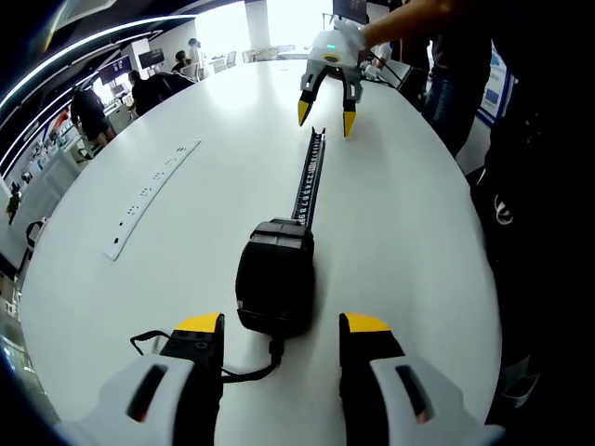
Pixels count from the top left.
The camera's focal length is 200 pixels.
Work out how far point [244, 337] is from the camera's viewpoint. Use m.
0.153m
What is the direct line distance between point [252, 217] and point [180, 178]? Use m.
0.164m
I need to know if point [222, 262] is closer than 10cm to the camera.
No
